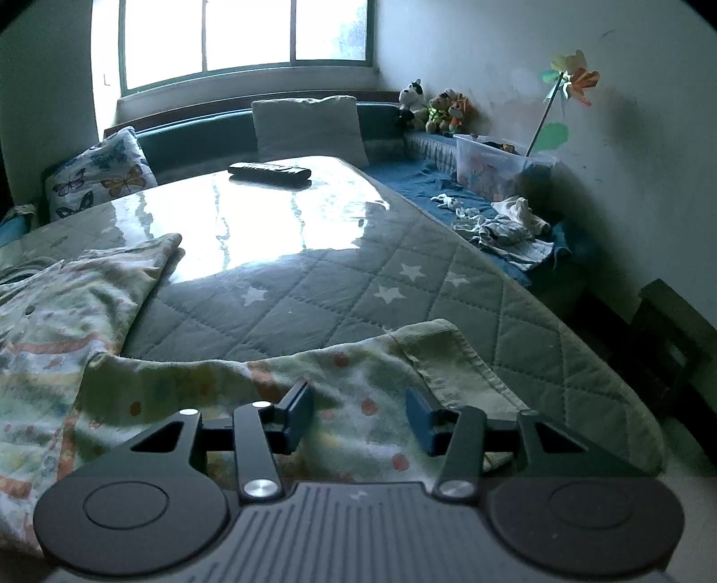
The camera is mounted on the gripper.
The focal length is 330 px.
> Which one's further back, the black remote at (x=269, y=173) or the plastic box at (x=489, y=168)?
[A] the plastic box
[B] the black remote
A
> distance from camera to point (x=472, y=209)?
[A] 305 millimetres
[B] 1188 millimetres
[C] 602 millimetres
B
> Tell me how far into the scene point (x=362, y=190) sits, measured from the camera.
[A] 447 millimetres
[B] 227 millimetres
A
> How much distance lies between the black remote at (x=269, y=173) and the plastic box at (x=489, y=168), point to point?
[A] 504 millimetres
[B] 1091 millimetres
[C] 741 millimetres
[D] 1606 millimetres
B
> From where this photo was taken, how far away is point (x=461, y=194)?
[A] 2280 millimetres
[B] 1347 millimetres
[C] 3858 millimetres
B
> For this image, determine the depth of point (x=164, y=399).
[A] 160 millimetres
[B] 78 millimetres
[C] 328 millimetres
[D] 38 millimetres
A
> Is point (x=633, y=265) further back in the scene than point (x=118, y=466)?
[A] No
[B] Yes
B
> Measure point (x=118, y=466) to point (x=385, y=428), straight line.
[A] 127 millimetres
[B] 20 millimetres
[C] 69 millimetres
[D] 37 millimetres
A
